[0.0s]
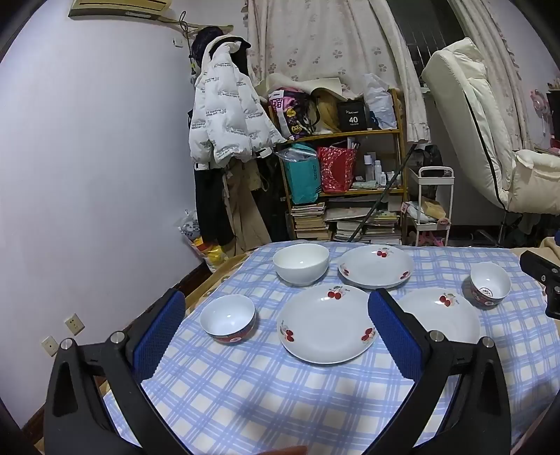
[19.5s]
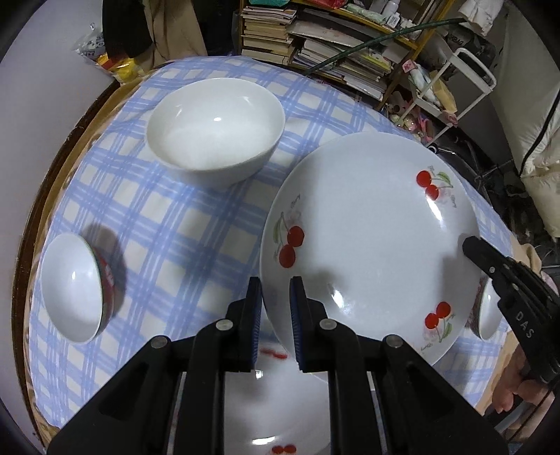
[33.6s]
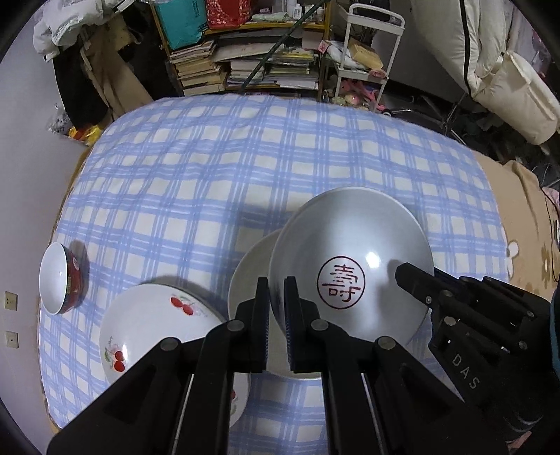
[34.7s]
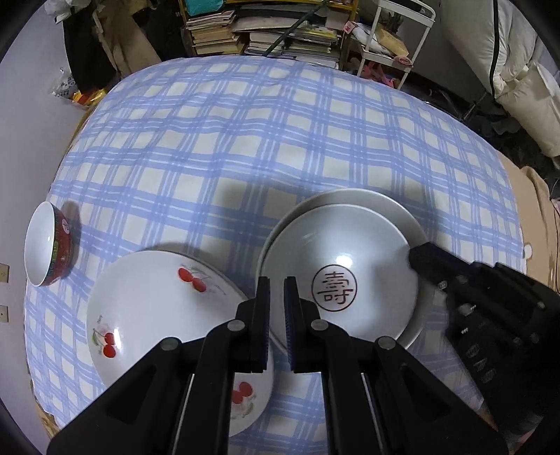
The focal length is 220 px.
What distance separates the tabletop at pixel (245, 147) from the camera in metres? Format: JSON {"result_m": 0.2}
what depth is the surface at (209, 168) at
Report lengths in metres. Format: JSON {"result_m": 0.2}
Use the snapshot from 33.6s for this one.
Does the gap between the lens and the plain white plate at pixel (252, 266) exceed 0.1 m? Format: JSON {"result": true}
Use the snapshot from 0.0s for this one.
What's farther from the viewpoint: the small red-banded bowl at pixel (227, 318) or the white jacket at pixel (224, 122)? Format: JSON {"result": "white jacket"}
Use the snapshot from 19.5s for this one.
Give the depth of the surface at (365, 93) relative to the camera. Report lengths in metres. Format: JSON {"result_m": 0.7}
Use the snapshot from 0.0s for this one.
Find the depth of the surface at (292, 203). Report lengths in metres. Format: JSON {"result_m": 1.3}
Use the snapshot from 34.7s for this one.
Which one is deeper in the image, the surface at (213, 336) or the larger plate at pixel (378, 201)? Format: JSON {"result": "larger plate at pixel (378, 201)"}
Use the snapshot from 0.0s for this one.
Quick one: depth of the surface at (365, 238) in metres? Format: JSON {"result_m": 1.2}
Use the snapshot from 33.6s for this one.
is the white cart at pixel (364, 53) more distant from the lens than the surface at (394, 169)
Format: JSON {"result": true}
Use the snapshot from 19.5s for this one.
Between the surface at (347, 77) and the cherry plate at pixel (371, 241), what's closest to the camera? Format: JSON {"result": "cherry plate at pixel (371, 241)"}
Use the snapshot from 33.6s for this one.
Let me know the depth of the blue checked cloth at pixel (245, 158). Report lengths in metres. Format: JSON {"result_m": 0.3}
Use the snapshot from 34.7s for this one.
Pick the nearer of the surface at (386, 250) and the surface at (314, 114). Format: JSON {"result": "surface at (386, 250)"}
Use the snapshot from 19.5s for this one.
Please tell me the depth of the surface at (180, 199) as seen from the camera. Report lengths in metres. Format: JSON {"result_m": 0.2}
